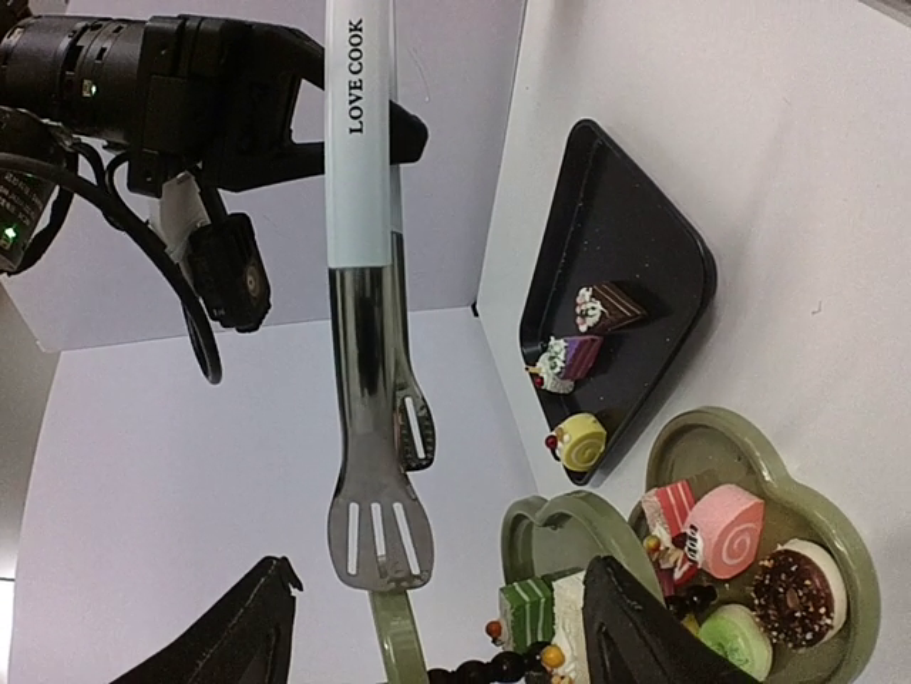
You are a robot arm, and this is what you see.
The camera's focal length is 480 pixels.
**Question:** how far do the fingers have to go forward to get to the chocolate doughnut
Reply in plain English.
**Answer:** 5.6 cm.

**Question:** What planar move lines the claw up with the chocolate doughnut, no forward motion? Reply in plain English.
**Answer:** 20.2 cm to the right and 12.5 cm down.

